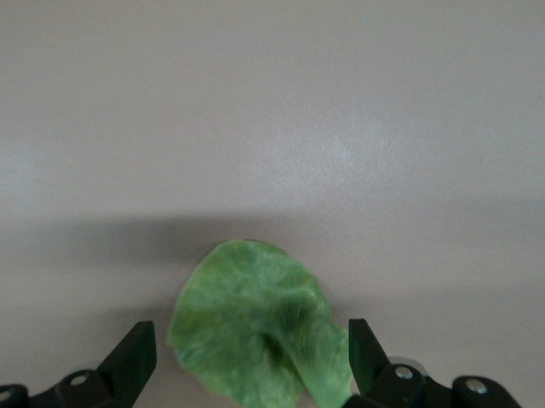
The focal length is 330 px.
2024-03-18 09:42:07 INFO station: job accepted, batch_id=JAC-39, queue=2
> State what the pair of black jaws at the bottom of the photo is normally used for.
gripping and picking up objects
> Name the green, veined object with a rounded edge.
a leaf, perhaps lettuce or cabbage
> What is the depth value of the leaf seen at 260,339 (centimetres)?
21.5
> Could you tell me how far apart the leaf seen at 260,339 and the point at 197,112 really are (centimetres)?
15.2
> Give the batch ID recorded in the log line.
JAC-39
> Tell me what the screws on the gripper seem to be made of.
metal
